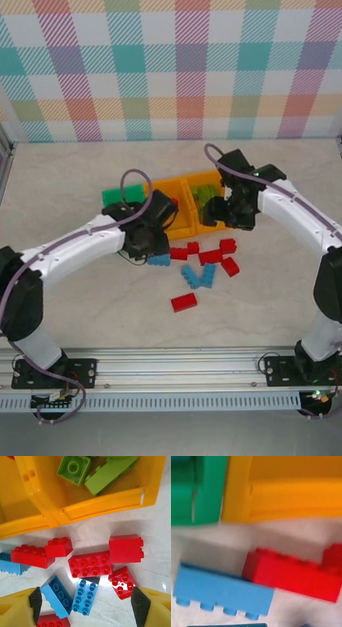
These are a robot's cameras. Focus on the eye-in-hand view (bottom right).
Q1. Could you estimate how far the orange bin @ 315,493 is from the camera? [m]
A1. 0.148m

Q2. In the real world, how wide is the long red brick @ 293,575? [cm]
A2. 2.3cm

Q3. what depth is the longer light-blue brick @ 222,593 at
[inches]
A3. 6.3in

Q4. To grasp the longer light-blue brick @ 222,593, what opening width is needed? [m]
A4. 0.020m

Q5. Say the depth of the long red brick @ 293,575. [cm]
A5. 16.7cm

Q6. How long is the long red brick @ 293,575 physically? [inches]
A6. 2.7in

